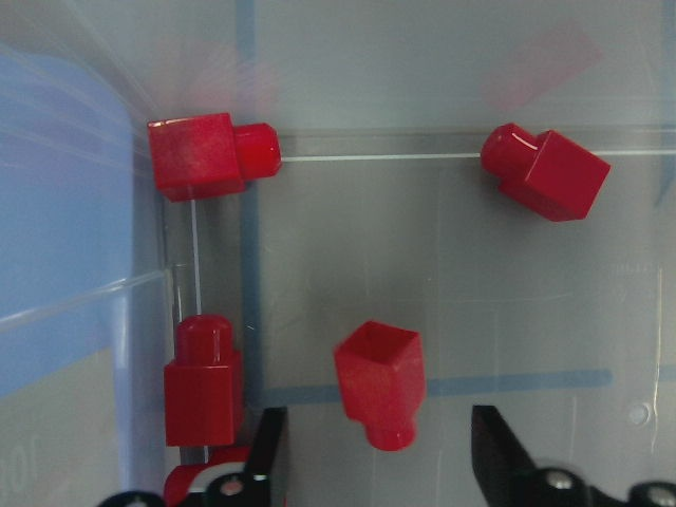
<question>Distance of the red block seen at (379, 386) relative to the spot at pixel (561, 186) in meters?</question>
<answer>~0.130 meters</answer>
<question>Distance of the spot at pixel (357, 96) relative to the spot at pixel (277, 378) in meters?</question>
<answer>~0.149 meters</answer>
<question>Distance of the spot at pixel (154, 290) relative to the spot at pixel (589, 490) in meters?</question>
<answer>~0.199 meters</answer>
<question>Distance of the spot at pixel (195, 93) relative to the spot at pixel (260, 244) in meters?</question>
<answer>~0.085 meters</answer>
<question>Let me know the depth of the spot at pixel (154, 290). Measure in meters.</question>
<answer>~0.239 meters</answer>
